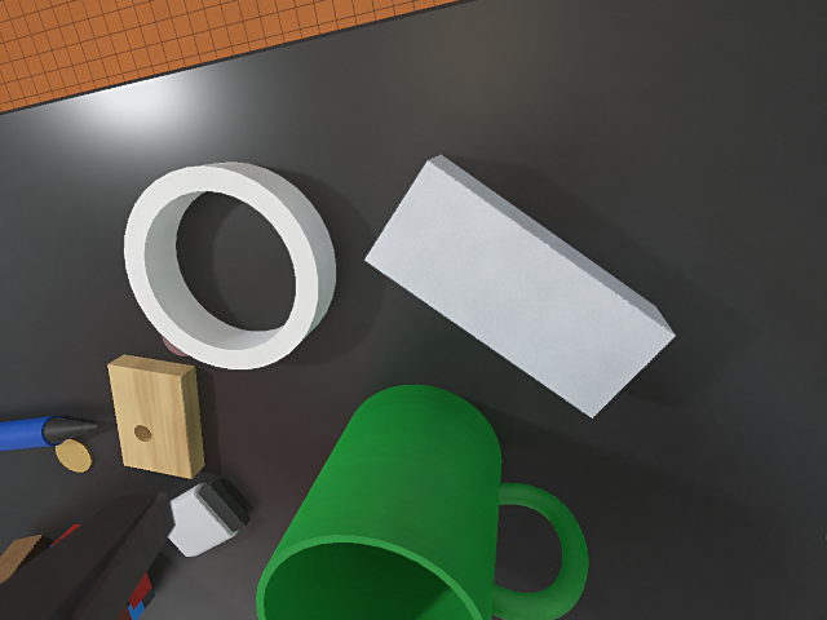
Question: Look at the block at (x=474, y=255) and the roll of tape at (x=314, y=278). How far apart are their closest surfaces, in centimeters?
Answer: 2.6

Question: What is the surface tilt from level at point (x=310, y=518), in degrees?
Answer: 90

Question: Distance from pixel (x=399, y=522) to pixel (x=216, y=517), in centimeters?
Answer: 18.3

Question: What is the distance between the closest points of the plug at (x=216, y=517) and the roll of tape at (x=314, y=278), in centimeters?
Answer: 9.0

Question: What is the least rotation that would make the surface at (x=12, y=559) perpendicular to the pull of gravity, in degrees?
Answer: 90

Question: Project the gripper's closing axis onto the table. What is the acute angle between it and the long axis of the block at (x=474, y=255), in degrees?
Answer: 34

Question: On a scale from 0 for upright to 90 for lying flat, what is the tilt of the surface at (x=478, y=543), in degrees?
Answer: 0

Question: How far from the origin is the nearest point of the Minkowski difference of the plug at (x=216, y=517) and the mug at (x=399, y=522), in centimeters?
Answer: 7.7

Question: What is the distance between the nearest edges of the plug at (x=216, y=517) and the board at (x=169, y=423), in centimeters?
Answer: 0.8

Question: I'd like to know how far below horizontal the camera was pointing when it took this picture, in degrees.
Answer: 67

